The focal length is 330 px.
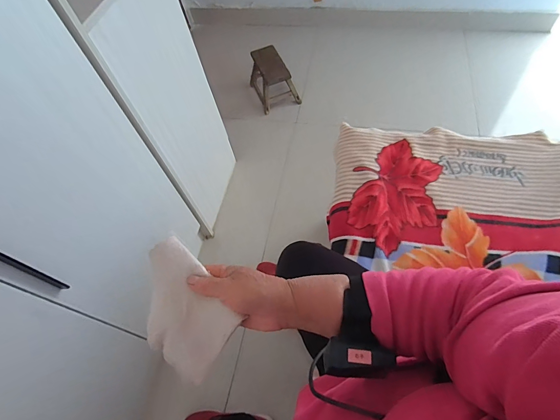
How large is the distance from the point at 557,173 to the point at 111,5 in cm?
104.3

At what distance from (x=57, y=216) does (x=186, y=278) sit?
0.36m

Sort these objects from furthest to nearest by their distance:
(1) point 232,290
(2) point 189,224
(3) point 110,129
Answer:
(2) point 189,224 > (3) point 110,129 > (1) point 232,290

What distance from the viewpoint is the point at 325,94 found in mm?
1676

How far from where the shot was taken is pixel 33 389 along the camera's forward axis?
2.477ft

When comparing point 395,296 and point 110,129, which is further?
point 110,129

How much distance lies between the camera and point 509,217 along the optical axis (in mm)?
700

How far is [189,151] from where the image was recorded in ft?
3.36

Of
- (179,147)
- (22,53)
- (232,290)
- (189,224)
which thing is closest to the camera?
(232,290)

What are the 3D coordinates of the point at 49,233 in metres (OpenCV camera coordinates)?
(-0.396, 0.040, 0.596)

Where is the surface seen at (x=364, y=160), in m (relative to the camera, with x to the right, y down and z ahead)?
(0.211, -0.122, 0.804)

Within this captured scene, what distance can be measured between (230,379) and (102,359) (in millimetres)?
363

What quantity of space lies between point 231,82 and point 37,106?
1.28 meters

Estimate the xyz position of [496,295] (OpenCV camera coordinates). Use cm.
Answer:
(18.6, 7.4, 27.3)

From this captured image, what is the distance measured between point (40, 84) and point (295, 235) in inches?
33.69

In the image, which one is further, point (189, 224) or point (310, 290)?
point (189, 224)

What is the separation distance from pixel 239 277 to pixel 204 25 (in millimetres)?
2207

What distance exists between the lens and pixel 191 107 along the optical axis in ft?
3.30

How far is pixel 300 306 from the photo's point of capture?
0.36 meters

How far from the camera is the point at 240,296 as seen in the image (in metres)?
0.36

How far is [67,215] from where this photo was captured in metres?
0.63

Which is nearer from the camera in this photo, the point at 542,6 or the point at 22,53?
the point at 22,53

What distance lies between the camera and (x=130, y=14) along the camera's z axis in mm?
726
